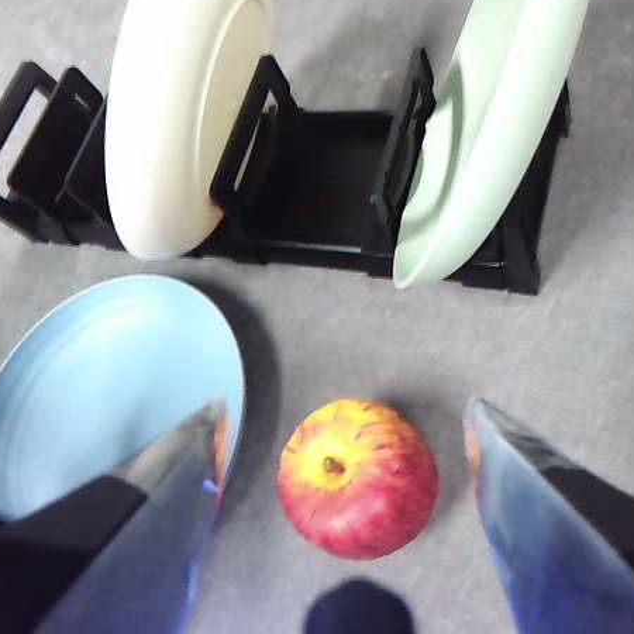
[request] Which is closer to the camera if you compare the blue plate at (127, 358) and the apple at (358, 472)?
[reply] The apple.
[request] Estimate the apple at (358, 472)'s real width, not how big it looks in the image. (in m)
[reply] Approx. 0.071 m.
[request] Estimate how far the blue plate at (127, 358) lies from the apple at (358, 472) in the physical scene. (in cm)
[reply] Approx. 22.3 cm.
